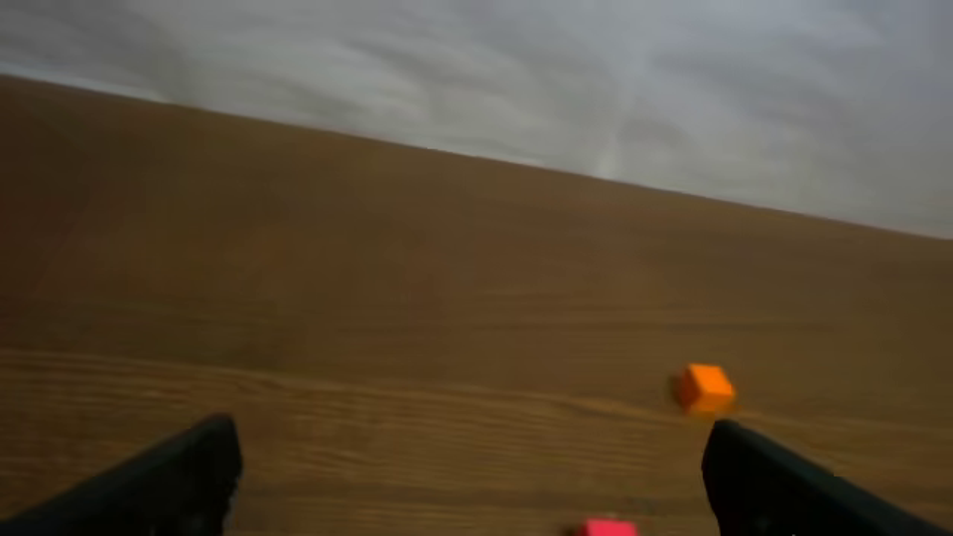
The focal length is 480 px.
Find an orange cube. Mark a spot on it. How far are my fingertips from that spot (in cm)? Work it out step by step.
Where the fingertips would meet: at (467, 447), depth ~ 9.6 cm
Orange cube: at (706, 392), depth ~ 34.5 cm
Ahead = object depth - fingertip depth = 34.5 - 9.6 = 24.9 cm
Right of the fingertips ~ 17.3 cm
Down from the fingertips ~ 5.3 cm
Straight-line distance = sqrt(ahead**2 + right**2 + down**2) = sqrt(24.9**2 + 17.3**2 + 5.3**2) = 30.8 cm
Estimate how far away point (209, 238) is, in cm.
40.1
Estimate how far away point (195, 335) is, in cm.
32.2
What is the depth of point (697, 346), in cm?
42.3
